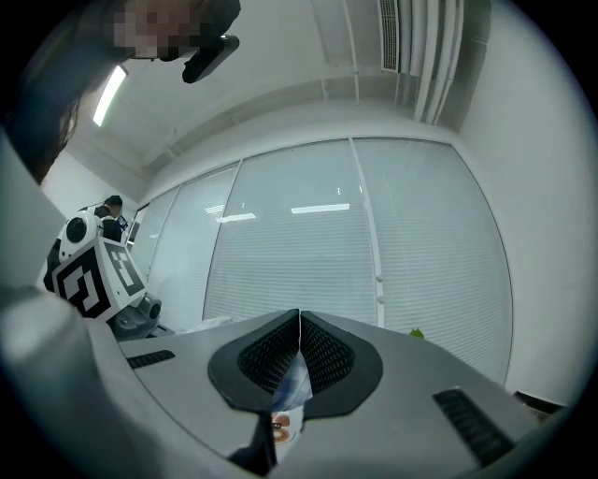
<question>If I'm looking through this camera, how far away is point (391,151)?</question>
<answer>around 90.0 cm</answer>
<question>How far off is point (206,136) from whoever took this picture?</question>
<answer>around 197.2 cm</answer>
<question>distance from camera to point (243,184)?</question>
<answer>around 114.3 cm</answer>
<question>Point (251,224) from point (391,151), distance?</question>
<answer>around 122.9 cm</answer>
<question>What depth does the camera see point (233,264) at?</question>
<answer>around 86.1 cm</answer>
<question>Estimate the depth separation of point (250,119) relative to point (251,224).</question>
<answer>around 82.8 cm</answer>
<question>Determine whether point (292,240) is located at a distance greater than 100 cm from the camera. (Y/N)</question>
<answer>N</answer>
